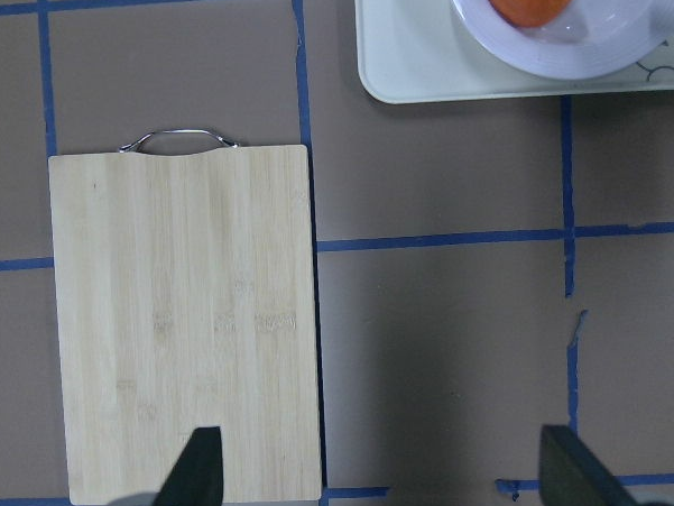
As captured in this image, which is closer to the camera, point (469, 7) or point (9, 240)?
point (469, 7)

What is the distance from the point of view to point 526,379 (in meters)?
0.49

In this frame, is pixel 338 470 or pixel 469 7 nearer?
pixel 469 7

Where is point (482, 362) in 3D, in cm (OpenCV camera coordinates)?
(13.7, 10.3, 48.7)

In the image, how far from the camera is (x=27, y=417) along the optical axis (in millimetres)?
501

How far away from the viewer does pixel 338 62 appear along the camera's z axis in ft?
1.56

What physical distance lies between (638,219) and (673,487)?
0.845 feet

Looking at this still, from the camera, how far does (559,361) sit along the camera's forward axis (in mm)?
482

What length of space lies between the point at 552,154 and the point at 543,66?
7.8 centimetres

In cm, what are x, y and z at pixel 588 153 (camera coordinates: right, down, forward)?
(22.9, -9.1, 47.0)

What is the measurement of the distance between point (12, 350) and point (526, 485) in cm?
50.8

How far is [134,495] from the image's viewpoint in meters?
0.46

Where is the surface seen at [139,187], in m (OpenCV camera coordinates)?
(-0.180, -0.059, 0.473)

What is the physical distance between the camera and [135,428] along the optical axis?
0.48 meters

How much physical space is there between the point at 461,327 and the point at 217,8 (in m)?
0.37

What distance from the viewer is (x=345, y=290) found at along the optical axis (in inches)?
19.25

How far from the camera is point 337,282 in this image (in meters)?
0.49

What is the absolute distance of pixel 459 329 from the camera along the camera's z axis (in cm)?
48.6

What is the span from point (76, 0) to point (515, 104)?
0.42 meters

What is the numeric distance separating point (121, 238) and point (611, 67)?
466 mm
